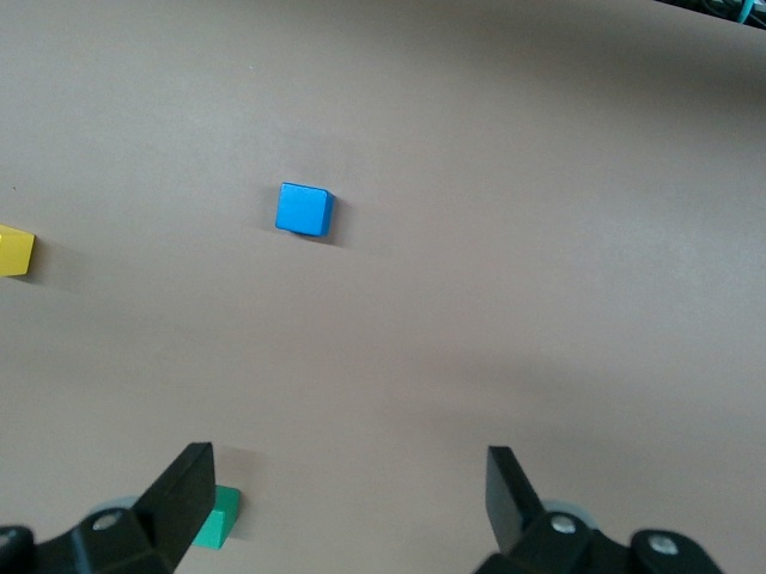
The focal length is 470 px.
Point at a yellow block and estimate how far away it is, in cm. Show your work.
Location: (17, 242)
Endpoints: (17, 230), (17, 274)
Size in pixels = 274 − 230 = 44 px
True size ≈ 5.2 cm
Depth = focal length × true size / size in pixels = 470 × 5.2 / 44 = 55.5 cm
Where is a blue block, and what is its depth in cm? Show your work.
Location: (304, 212)
Endpoints: (300, 234), (309, 187)
Size in pixels = √((309 − 300)² + (234 − 187)²) = 48 px
True size ≈ 5.0 cm
Depth = focal length × true size / size in pixels = 470 × 5.0 / 48 = 49.0 cm
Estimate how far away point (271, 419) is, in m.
0.563
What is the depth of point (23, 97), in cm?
52.8
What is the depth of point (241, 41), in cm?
51.5
